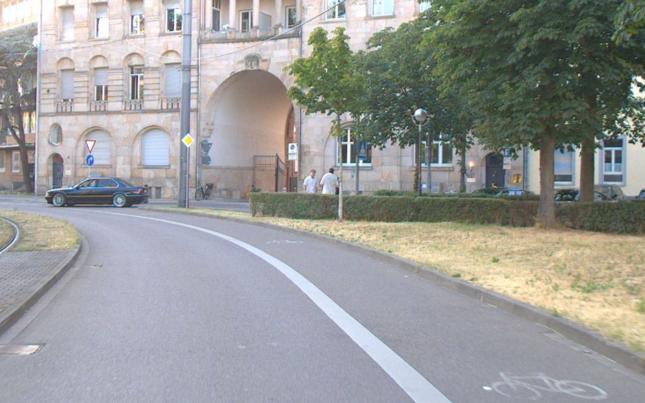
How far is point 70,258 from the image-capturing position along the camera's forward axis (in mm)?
19151

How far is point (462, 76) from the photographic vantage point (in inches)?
922

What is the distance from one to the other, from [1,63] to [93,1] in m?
7.84

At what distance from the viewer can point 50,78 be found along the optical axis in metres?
62.5

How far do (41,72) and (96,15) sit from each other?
5985mm

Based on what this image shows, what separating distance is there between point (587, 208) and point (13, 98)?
156 ft

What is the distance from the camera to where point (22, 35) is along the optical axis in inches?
2961

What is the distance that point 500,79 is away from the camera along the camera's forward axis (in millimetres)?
22731

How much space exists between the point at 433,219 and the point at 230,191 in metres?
35.3

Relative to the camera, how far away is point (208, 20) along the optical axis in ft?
189

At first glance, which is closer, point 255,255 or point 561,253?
point 561,253

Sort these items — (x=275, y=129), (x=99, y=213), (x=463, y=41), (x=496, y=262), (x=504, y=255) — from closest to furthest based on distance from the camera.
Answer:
(x=496, y=262)
(x=504, y=255)
(x=463, y=41)
(x=99, y=213)
(x=275, y=129)

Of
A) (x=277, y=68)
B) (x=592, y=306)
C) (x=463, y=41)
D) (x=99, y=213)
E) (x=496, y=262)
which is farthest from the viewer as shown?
(x=277, y=68)

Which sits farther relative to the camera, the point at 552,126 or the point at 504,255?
the point at 552,126

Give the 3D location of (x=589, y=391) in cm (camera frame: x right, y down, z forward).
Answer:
(214, 145, 754)

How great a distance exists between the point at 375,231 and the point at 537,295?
50.0ft

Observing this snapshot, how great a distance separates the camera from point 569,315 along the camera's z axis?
1070 centimetres

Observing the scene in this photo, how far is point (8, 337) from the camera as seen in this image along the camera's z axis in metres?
9.59

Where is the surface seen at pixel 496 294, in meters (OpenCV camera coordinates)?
(2.38, 1.21, 12.76)

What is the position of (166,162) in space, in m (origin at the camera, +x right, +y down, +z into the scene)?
(-10.20, -2.42, 58.96)

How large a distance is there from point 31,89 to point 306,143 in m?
22.3

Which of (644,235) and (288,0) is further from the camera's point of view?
(288,0)

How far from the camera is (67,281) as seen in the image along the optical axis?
49.1 feet
